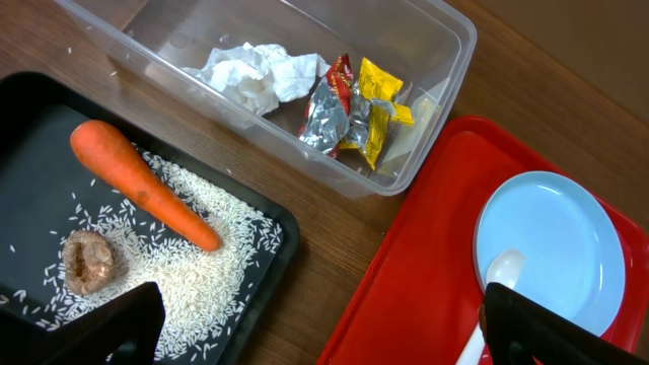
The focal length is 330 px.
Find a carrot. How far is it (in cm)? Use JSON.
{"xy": [104, 151], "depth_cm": 26.3}
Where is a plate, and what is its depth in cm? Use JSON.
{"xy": [544, 218], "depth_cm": 37.5}
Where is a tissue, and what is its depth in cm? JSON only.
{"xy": [260, 76], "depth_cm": 28.6}
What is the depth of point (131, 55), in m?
0.253
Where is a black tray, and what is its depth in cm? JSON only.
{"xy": [46, 110], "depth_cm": 29.3}
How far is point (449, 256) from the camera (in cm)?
34.4
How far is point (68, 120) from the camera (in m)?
0.295
